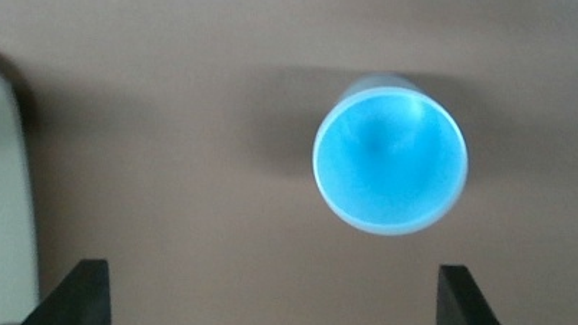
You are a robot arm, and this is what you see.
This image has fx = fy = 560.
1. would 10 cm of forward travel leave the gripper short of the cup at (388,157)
Yep.
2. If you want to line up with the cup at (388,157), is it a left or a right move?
Right.
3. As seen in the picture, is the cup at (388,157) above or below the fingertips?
Above.
